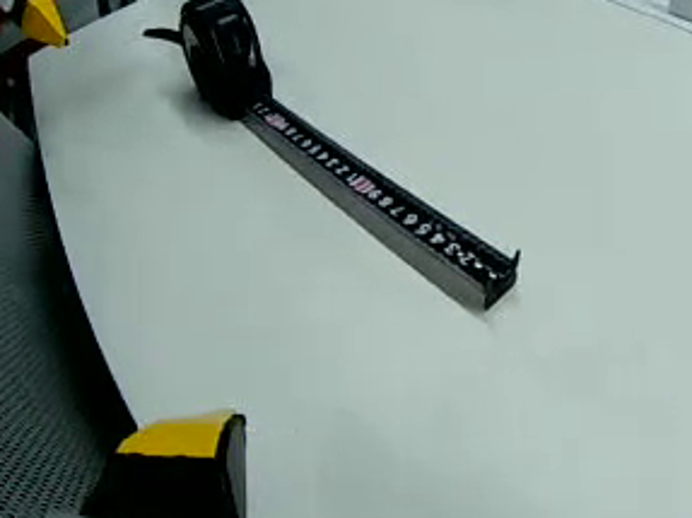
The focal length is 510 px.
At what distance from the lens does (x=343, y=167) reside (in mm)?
301

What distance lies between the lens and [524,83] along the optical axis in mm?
359

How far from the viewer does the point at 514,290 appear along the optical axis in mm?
239

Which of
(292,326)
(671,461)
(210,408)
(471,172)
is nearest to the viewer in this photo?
(671,461)

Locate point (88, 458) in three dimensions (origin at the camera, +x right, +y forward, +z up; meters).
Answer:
(-0.133, 0.220, -0.102)

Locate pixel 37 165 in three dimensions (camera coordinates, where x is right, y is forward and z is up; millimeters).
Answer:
(-282, 396, 69)

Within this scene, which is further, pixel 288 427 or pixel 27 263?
pixel 27 263

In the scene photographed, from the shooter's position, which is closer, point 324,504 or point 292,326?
point 324,504

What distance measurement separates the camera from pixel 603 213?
0.262m

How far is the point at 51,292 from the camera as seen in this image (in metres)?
0.307

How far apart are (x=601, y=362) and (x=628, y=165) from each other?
0.148m

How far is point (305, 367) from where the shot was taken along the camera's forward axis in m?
0.230

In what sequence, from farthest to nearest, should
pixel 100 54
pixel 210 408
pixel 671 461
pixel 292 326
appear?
pixel 100 54 → pixel 292 326 → pixel 210 408 → pixel 671 461

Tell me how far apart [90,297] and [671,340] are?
12.18 inches

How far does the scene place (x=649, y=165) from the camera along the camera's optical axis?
0.923ft

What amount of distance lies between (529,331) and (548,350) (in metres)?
0.013

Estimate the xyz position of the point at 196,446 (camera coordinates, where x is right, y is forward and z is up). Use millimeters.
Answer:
(-35, 106, -42)

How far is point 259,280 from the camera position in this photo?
267mm

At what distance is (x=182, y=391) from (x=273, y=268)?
0.082 meters

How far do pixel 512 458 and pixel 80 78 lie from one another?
1.736ft

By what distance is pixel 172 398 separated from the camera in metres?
0.227

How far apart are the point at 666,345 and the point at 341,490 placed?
0.158 meters
